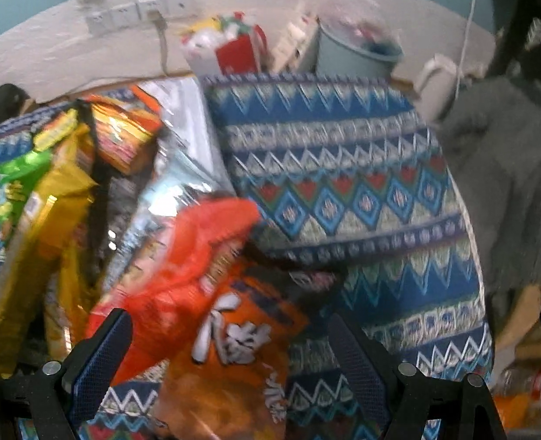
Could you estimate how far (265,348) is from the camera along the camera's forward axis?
139mm

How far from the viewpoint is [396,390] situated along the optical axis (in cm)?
6.3

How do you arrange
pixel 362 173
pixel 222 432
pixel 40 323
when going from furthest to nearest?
pixel 362 173
pixel 40 323
pixel 222 432

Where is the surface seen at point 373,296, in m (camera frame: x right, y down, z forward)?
(0.088, 0.062, 0.207)

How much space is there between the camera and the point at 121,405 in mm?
144

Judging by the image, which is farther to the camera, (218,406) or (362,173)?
(362,173)

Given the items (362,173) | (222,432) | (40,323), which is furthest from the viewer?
(362,173)

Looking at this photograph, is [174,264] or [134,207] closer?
[174,264]

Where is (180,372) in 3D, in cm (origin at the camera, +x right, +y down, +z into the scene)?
(-4.9, 8.6, 12.8)

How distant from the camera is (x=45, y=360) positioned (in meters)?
0.149

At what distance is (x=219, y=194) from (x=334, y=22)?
630 mm

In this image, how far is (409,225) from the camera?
230 mm

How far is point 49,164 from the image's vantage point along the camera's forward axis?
0.182 m

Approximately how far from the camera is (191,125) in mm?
200

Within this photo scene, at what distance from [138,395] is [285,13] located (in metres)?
0.881

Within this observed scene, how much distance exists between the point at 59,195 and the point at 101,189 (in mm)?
65

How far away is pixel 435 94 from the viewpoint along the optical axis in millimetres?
731

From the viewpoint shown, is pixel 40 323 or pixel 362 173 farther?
pixel 362 173

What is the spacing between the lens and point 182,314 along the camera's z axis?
0.461ft

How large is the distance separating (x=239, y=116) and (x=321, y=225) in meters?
0.139

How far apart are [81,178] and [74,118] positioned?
0.417 ft

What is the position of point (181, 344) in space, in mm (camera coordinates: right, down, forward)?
(-50, 72, 138)

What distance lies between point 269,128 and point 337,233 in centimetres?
12.5
